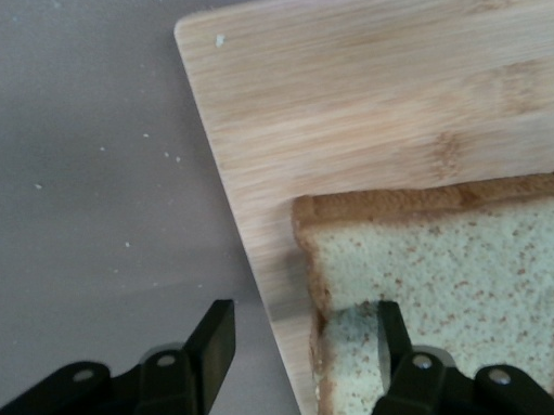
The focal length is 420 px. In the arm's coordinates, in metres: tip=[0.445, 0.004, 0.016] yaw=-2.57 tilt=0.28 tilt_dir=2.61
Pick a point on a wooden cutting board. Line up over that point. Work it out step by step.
Wooden cutting board: pixel (525, 60)
Spot straight below the gripper: (308, 323)
Offset right in the image: about 0.079 m
Offset up in the image: about 0.098 m
Image right, in the arm's axes = (cos(yaw), sin(yaw)) = (cos(-2.57), sin(-2.57)) = (-0.841, -0.541)
Image up, in the arm's axes = (-sin(yaw), cos(yaw)) = (0.541, -0.841)
Move = offset right * image right + offset up * image up = 0.079 * (-0.841, -0.541) + 0.098 * (0.541, -0.841) = (-0.013, -0.125) m
Target = tip + move = (0.445, 0.004) + (-0.013, -0.125) = (0.432, -0.121) m
Length of the move = sqrt((-0.013)^2 + (-0.125)^2) = 0.126 m
Lined up already (within 0.02 m)? 0.126 >= 0.02, so no
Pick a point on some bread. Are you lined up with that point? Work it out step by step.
Bread: pixel (484, 261)
Spot straight below the gripper: (308, 323)
Offset right in the image: about 0.065 m
Offset up in the image: about 0.027 m
Image right, in the arm's axes = (cos(yaw), sin(yaw)) = (cos(-2.57), sin(-2.57)) = (-0.841, -0.541)
Image up, in the arm's axes = (-sin(yaw), cos(yaw)) = (0.541, -0.841)
Move = offset right * image right + offset up * image up = 0.065 * (-0.841, -0.541) + 0.027 * (0.541, -0.841) = (-0.040, -0.058) m
Target = tip + move = (0.445, 0.004) + (-0.040, -0.058) = (0.405, -0.054) m
Length of the move = sqrt((-0.040)^2 + (-0.058)^2) = 0.070 m
Lined up (within 0.02 m)? 0.070 >= 0.02, so no
